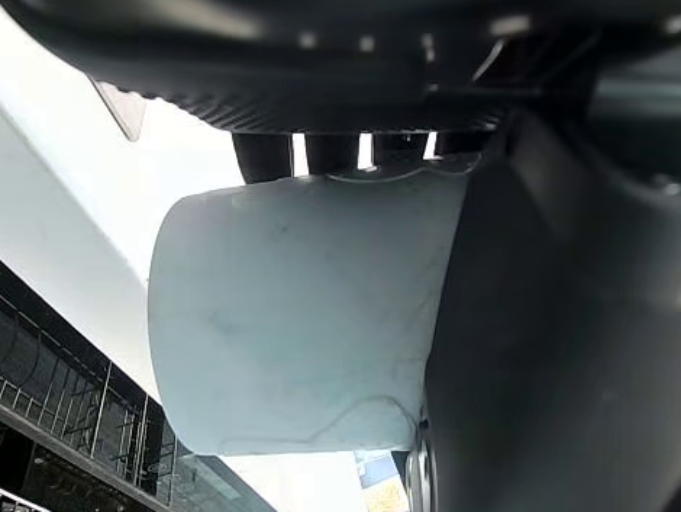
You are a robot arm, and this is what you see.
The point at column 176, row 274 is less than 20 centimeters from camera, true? yes
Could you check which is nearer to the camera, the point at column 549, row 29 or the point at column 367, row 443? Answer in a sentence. Out of the point at column 549, row 29 and the point at column 367, row 443, closest to the camera is the point at column 549, row 29.
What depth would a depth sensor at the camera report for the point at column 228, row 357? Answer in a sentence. Relative to the camera, the point at column 228, row 357 sits at a depth of 7.7 centimeters.
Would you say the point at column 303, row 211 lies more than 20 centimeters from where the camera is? no
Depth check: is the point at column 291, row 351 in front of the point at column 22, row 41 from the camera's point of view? yes
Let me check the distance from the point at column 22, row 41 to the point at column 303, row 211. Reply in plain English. Straight-line distance, the point at column 22, row 41 to the point at column 303, row 211: 16.7 centimeters.
